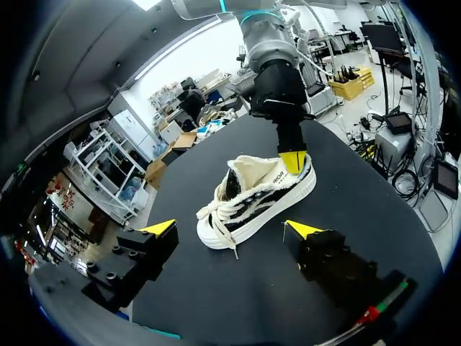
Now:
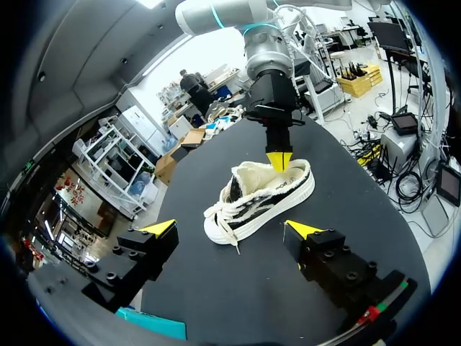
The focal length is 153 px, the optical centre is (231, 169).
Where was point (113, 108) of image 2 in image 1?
[105, 112]
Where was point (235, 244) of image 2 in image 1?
[233, 247]
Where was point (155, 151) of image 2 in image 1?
[146, 156]
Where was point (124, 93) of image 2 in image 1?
[116, 97]
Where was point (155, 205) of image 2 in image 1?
[145, 211]
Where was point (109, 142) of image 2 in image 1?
[100, 146]
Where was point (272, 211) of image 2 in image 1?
[273, 209]
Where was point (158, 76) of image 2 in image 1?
[151, 80]
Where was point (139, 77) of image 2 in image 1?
[131, 81]
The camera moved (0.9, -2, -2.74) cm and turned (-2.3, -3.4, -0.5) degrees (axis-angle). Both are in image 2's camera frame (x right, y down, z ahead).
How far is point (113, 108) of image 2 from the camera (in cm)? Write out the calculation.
Same point in image 1: (105, 112)
Lens distortion: too large to triangulate
Depth ~ 357.9 cm
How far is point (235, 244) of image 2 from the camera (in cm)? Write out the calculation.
Same point in image 1: (233, 247)
Lens distortion: too large to triangulate
Depth ~ 28.8 cm
